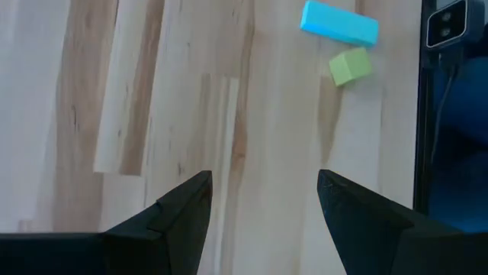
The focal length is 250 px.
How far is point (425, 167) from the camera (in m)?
0.31
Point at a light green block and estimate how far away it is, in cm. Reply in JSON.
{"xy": [349, 64], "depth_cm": 26.5}
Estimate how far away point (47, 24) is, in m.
0.24
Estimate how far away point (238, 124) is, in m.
0.27
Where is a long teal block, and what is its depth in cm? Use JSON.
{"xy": [331, 22], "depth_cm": 28.1}
